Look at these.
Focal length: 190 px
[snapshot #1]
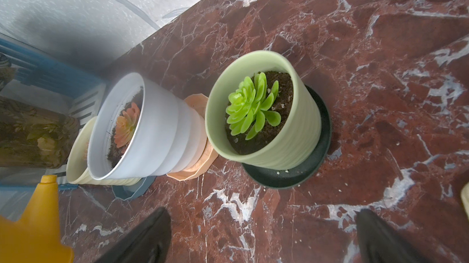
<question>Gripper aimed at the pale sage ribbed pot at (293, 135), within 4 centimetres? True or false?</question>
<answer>true</answer>
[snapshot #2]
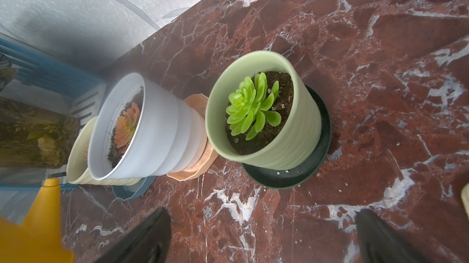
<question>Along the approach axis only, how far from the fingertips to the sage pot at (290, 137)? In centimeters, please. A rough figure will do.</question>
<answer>7 centimetres or so.</answer>
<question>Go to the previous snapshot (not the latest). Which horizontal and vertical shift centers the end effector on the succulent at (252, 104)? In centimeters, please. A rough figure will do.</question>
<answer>Move the gripper 1 centimetre left and 0 centimetres up.</answer>
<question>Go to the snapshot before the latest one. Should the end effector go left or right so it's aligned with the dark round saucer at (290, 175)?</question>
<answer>Right, no doubt.</answer>
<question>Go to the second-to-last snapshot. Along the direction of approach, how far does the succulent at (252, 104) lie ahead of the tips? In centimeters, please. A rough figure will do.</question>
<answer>The succulent at (252, 104) is 11 centimetres ahead.</answer>
